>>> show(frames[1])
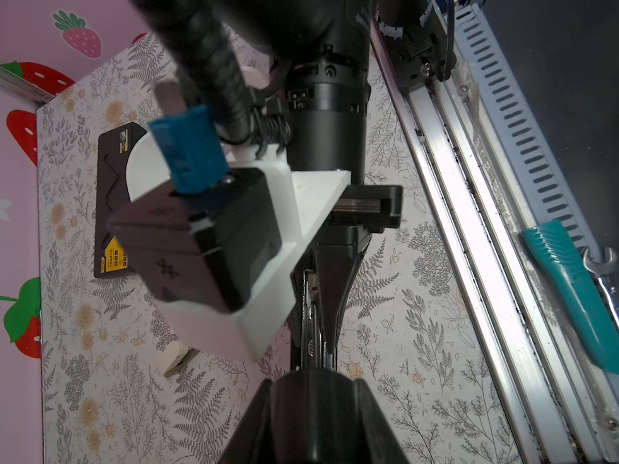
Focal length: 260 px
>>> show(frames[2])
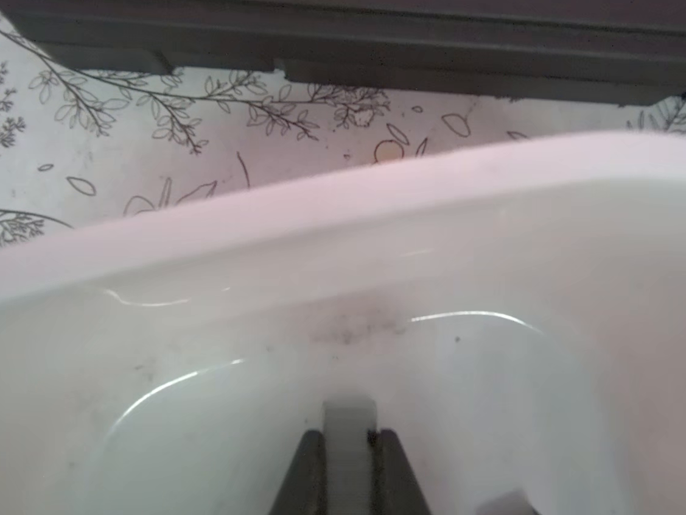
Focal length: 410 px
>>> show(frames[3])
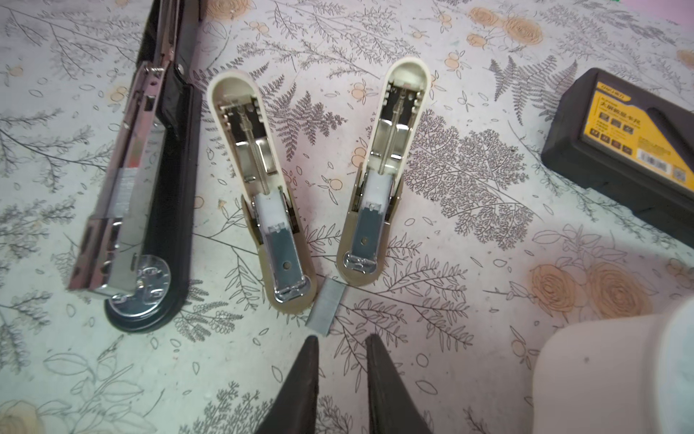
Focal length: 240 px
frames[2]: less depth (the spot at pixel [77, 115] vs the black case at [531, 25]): The black case at [531, 25]
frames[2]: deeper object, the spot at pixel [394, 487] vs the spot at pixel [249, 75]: The spot at pixel [249, 75]
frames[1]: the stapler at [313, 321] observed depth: 166 mm
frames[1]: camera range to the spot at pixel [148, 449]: 381 mm
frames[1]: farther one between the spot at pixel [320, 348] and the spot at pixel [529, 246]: The spot at pixel [529, 246]
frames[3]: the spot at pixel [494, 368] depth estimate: 130 mm
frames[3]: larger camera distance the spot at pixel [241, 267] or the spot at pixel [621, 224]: The spot at pixel [621, 224]
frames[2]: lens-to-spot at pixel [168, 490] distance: 101 mm
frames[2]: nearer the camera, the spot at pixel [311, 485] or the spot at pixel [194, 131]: The spot at pixel [311, 485]
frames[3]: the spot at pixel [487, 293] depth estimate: 145 mm
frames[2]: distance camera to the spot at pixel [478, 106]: 116 mm
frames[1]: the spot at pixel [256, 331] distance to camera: 73 mm
